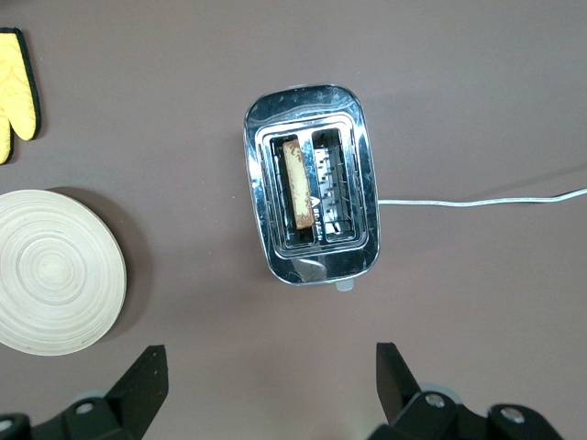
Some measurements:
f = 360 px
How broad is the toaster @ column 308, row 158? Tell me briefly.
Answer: The toaster @ column 308, row 158: about 152 mm.
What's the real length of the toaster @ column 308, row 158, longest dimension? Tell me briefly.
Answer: Around 246 mm, longest side.
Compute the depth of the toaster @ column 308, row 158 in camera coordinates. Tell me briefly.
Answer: Around 438 mm.
